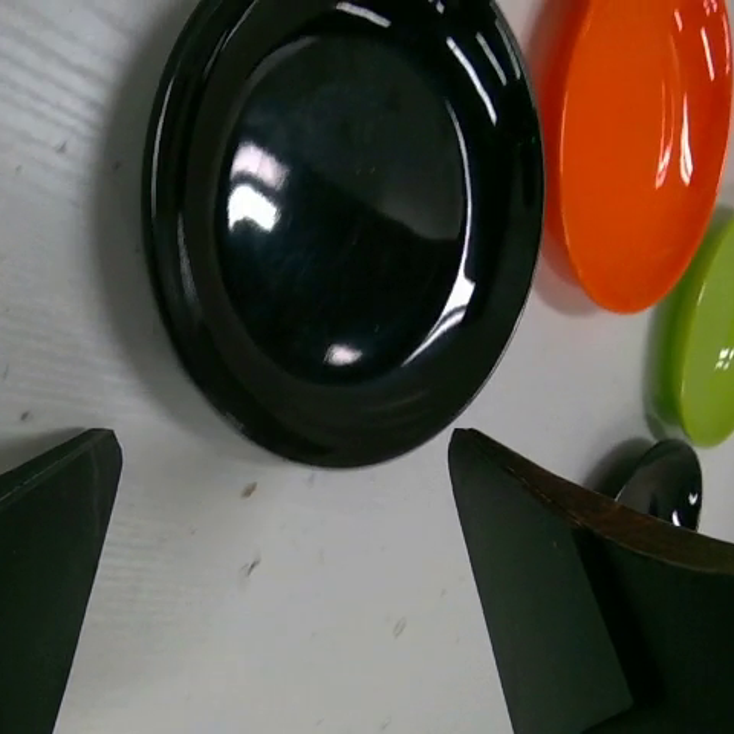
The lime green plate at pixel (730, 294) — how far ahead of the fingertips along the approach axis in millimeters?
191
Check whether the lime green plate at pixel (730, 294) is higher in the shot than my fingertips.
yes
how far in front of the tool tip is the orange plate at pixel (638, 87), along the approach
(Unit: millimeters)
180
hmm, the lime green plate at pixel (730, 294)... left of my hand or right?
right
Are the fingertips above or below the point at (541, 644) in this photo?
above
